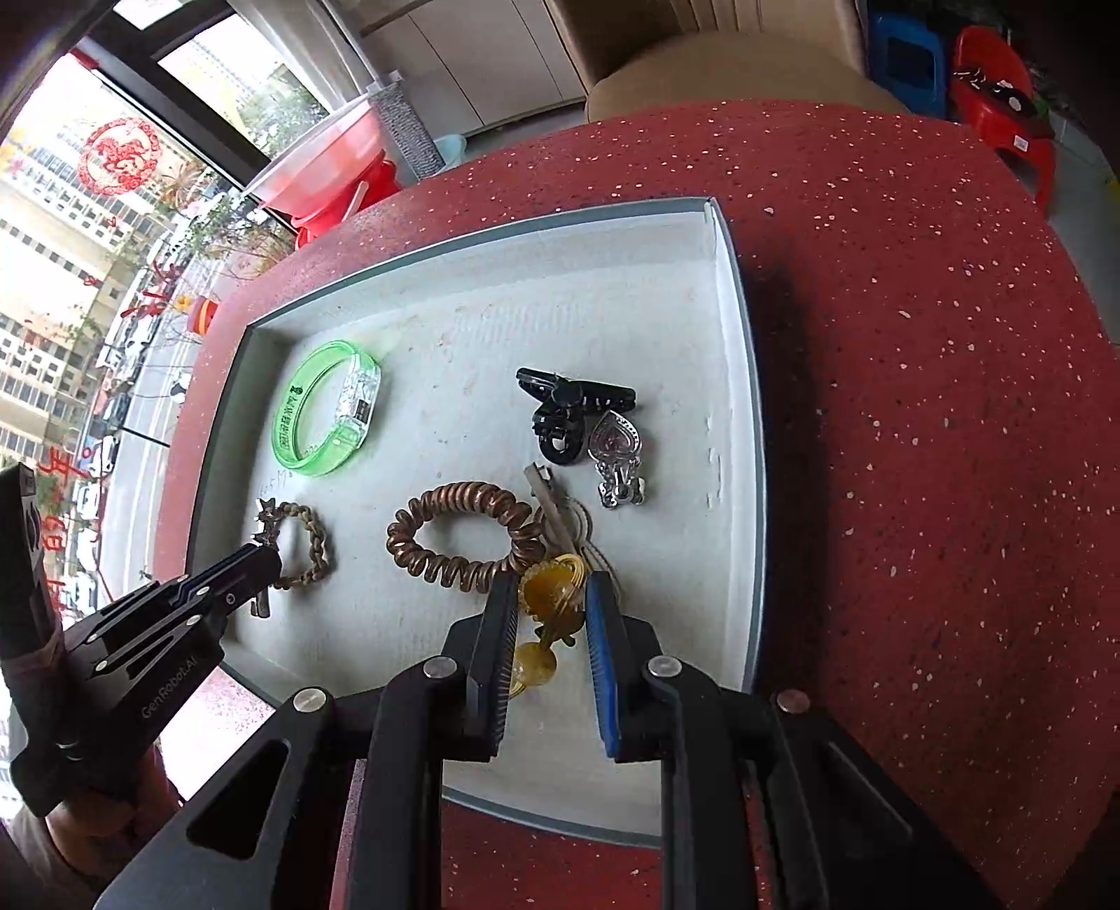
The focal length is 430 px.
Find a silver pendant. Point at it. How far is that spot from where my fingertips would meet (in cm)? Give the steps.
Where the fingertips would meet: at (552, 596), depth ≈ 12.9 cm
Silver pendant: at (617, 456), depth ≈ 14.4 cm
Forward = object depth - fingertip depth = 14.4 - 12.9 = 1.5 cm
Right of the fingertips ≈ 2.2 cm
Down from the fingertips ≈ -4.4 cm
Distance = √(forward² + right² + down²) = √(1.5² + 2.2² + (-4.4)²) = 5.1 cm
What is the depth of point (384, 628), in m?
0.17
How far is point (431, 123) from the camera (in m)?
1.08
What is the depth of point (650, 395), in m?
0.15
